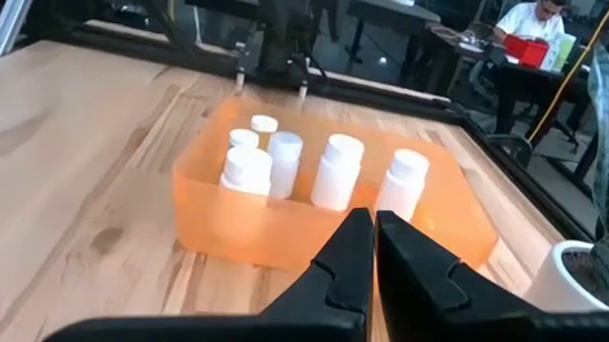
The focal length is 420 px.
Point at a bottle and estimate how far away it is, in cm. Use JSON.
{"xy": [404, 182], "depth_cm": 40.6}
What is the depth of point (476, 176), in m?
0.602
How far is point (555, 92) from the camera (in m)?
2.716
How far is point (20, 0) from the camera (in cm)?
59.5
